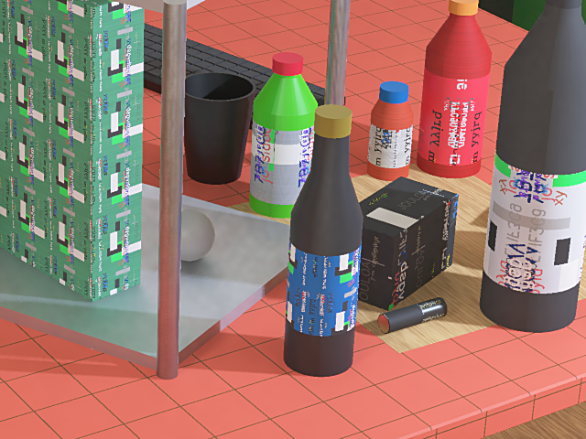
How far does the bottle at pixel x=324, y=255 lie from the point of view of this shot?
Depth: 1.52 m.
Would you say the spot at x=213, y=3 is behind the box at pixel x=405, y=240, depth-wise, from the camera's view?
Yes
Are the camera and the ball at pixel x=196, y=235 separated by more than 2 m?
No
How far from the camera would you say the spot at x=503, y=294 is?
I'd say 1.66 m.
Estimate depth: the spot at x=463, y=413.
Depth: 1.53 m.
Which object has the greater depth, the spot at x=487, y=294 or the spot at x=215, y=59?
The spot at x=215, y=59 is farther.
